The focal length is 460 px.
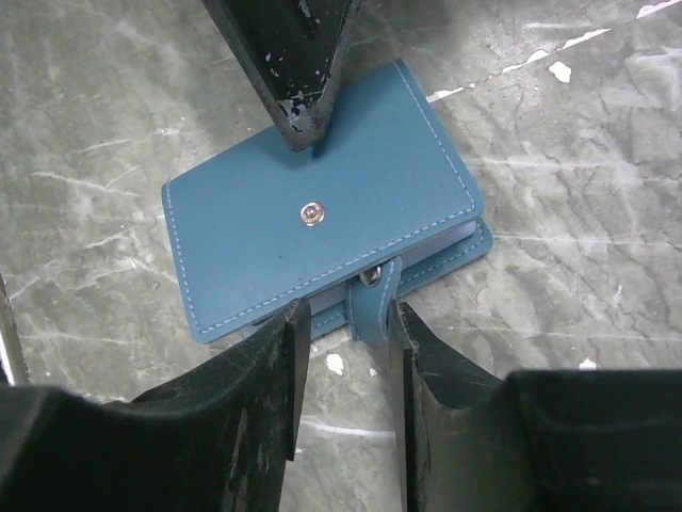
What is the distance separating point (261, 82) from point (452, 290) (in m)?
0.10

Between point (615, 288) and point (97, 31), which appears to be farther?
point (97, 31)

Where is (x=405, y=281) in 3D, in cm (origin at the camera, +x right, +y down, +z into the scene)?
(2.4, 0.9, 17.3)

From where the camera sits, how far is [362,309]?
16.3 centimetres

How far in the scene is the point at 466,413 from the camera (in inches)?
1.70

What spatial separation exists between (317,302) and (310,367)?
0.03 m

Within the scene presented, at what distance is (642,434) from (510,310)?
0.486ft

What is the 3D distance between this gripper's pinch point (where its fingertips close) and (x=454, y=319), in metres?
0.05

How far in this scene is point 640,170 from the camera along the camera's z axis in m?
0.16

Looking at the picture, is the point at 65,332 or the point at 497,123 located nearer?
the point at 497,123

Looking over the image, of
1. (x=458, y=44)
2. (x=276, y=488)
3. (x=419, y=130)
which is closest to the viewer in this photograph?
(x=276, y=488)

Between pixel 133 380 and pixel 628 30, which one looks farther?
pixel 133 380

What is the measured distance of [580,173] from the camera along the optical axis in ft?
0.55

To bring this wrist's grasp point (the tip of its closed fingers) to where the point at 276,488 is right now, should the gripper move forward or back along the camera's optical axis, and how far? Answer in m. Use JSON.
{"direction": "back", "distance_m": 0.052}

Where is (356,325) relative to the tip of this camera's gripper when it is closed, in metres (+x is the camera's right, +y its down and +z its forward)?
(0.003, 0.008, 0.021)

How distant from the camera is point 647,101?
0.537ft

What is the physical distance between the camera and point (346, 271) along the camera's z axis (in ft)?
0.47

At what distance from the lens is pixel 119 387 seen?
20.3 cm

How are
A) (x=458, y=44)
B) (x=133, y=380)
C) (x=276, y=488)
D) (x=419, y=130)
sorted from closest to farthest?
1. (x=276, y=488)
2. (x=419, y=130)
3. (x=458, y=44)
4. (x=133, y=380)

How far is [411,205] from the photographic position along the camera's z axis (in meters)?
0.15

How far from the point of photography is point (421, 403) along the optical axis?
7.0 centimetres

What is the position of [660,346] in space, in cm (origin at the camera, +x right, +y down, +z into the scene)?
(11.6, 3.3, 16.0)

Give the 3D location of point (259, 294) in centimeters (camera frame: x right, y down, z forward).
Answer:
(-2.6, 1.2, 15.1)

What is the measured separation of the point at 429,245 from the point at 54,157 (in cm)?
17.3

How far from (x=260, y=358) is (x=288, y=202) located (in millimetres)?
76

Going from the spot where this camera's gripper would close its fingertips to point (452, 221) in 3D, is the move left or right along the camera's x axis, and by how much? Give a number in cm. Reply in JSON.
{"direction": "right", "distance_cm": 3.2}

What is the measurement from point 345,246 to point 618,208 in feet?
0.34
